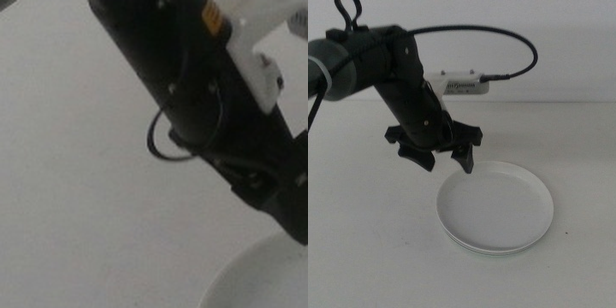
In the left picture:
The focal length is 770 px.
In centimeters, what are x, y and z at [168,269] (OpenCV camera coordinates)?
(1.1, 8.4, 56.7)

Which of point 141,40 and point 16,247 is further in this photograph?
point 16,247

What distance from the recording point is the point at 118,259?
58.1 centimetres

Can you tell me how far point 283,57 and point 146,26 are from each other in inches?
13.87

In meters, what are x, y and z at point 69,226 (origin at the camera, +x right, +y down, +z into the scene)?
(-0.066, 0.057, 0.611)

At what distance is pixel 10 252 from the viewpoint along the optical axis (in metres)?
0.603

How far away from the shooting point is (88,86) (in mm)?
719

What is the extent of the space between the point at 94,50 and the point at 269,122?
14.52 inches

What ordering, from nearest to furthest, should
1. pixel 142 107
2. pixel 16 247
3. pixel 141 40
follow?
pixel 141 40 → pixel 16 247 → pixel 142 107

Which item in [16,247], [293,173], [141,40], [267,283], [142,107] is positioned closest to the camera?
[141,40]

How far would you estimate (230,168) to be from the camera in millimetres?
425

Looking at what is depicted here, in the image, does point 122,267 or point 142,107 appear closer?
point 122,267

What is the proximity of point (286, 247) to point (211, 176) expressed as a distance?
0.305ft

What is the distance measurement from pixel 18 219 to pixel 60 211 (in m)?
0.035

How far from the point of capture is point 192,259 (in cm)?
56.9

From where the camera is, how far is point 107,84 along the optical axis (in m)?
0.714

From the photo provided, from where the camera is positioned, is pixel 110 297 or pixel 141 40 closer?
pixel 141 40

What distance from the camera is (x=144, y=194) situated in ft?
2.028

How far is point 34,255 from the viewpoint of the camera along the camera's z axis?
597 millimetres

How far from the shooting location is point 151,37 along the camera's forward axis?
374 mm

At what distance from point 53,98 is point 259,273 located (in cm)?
27.1

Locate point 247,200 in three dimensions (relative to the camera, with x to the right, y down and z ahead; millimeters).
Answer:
(52, 26, 427)

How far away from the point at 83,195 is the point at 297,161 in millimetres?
253
